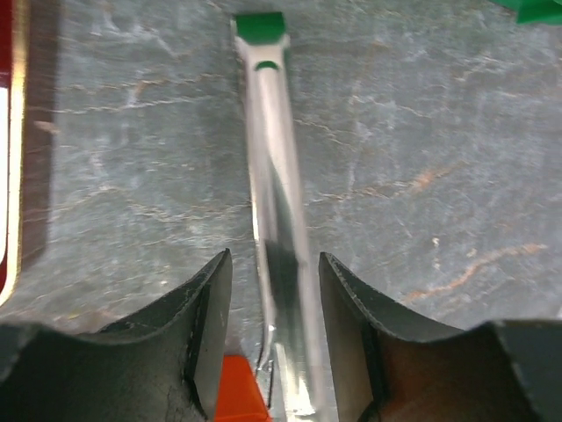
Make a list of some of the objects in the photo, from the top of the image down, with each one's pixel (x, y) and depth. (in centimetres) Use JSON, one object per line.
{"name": "green object", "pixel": [257, 28], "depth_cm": 16.3}
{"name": "orange plastic object", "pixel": [240, 399], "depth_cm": 20.0}

